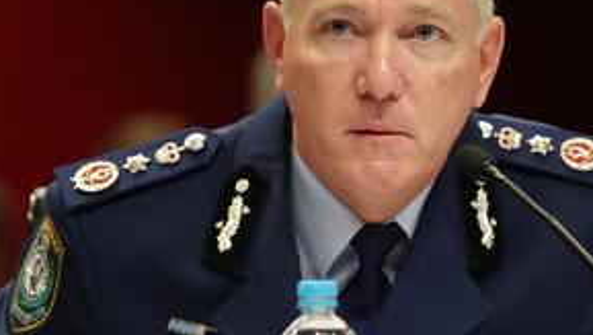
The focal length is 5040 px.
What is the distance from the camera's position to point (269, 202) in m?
6.10

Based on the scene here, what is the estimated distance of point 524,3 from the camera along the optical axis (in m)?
17.4

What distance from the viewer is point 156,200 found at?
20.3 feet

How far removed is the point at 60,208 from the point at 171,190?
0.64ft

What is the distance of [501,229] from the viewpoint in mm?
6211

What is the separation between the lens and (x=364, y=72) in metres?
5.77

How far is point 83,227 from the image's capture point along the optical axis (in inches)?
239

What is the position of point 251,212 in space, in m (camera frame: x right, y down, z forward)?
(-0.05, 0.05, 6.10)

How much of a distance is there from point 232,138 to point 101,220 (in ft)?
1.05

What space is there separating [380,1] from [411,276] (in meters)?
0.39

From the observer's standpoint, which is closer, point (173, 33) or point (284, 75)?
point (284, 75)

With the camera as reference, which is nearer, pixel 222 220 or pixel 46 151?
pixel 222 220

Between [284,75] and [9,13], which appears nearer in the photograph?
[284,75]

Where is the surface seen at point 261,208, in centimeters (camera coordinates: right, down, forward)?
(-4, 5, 610)

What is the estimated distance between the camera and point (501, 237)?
6.20 m

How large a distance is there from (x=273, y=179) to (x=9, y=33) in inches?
370

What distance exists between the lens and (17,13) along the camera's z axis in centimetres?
1551

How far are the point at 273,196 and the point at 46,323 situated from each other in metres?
0.36

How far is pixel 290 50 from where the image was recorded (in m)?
5.95

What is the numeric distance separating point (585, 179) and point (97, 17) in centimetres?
958

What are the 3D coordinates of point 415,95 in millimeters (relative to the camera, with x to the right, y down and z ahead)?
(137, -83, 5792)
